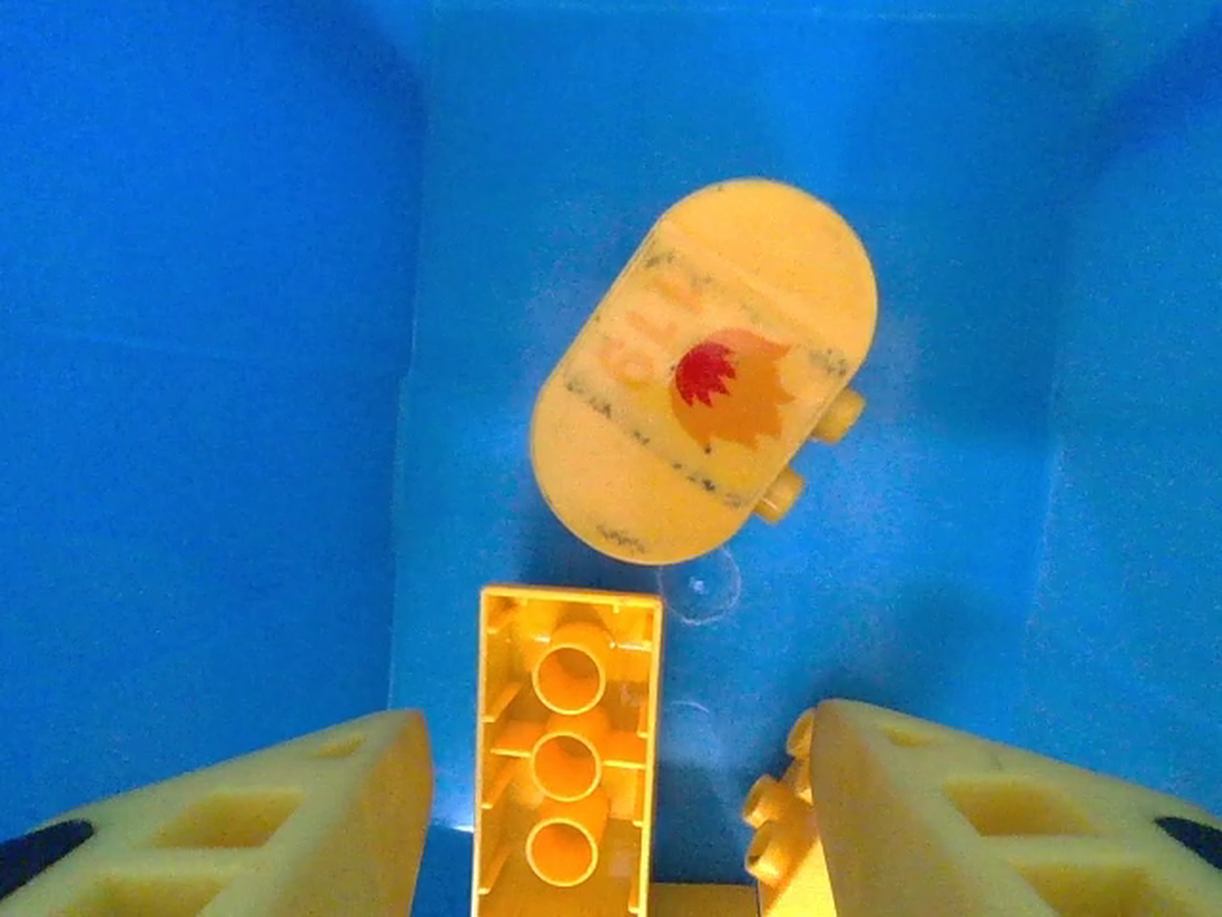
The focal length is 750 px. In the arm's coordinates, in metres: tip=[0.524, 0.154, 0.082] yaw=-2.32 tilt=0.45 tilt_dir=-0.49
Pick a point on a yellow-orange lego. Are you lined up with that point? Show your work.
Yellow-orange lego: pixel (569, 658)
Spot straight below the gripper: (647, 656)
Offset right in the image ≈ -0.014 m
Offset up in the image ≈ -0.001 m
Image right, in the arm's axes = (cos(yaw), sin(yaw)) = (cos(-2.32), sin(-2.32)) = (-0.681, -0.732)
Image up, in the arm's axes = (-sin(yaw), cos(yaw)) = (0.732, -0.681)
Move = offset right × image right + offset up × image up = -0.014 × (-0.681, -0.732) + (-0.001) × (0.732, -0.681) = (0.009, 0.011) m
Goal = tip + move = (0.524, 0.154) + (0.009, 0.011) = (0.533, 0.165) m
Length of the move = √(0.009² + 0.011²) = 0.014 m
Lined up (within 0.02 m)? 0.014 < 0.02, so yes
